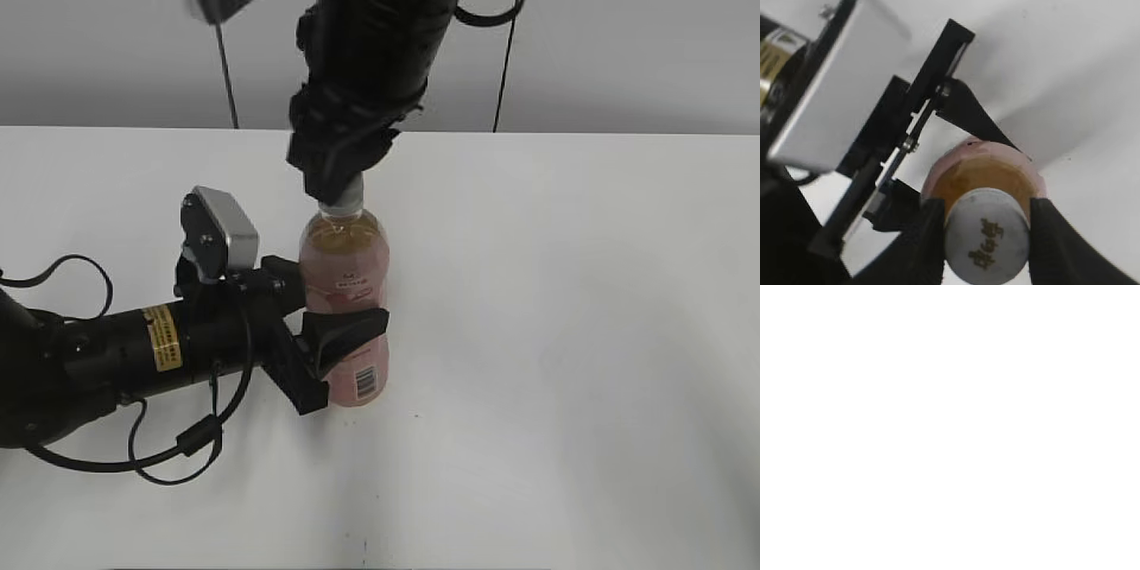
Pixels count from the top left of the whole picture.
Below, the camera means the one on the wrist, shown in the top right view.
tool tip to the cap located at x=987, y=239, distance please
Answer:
around 0.3 in
